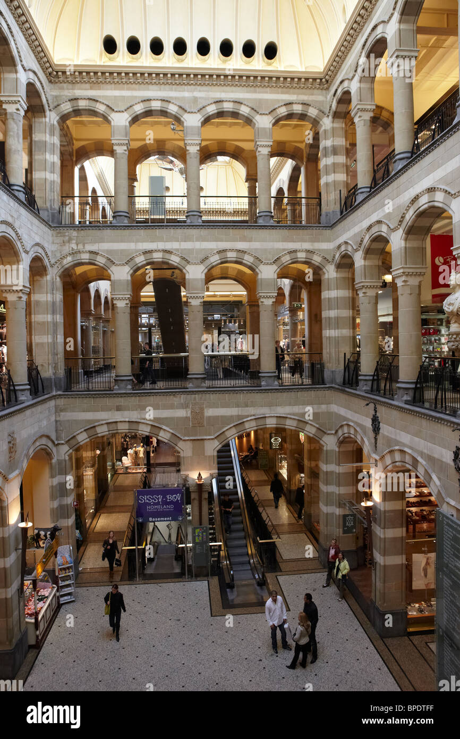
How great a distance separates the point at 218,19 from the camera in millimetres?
15445

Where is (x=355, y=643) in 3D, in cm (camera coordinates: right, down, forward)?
(287, 628, 1115)

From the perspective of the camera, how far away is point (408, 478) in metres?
13.1

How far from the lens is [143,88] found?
50.4 ft

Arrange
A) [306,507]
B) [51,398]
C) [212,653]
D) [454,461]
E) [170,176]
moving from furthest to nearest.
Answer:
[170,176], [306,507], [51,398], [212,653], [454,461]

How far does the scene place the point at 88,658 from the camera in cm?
1079

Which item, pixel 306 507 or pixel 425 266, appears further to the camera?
pixel 306 507

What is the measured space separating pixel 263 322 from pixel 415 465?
23.8 feet

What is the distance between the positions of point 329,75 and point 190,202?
588cm

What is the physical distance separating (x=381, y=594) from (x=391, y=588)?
29cm

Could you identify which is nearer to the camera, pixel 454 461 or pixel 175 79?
pixel 454 461

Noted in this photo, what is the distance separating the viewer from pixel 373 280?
1344 centimetres

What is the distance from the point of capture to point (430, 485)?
9617mm

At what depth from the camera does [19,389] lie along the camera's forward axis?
12.5 m

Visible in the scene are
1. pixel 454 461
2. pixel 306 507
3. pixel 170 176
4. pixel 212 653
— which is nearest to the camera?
pixel 454 461

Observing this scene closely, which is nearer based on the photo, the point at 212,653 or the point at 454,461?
the point at 454,461

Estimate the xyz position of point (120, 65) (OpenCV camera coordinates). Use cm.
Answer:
(-337, -938, 1503)

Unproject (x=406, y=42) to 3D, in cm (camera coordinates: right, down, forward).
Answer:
(395, -731, 1090)

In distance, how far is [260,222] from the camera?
15.7 m

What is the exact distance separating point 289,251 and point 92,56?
8726mm

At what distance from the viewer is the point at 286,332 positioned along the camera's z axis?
112 feet

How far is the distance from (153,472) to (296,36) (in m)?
17.4

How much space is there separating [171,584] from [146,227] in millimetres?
10818
